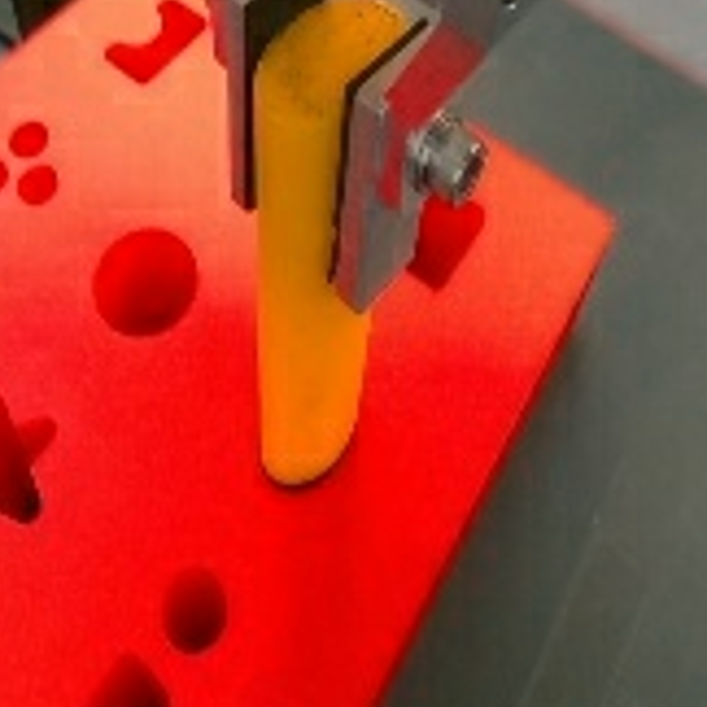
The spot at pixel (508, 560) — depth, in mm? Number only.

248

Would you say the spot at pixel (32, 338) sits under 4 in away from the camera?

No.

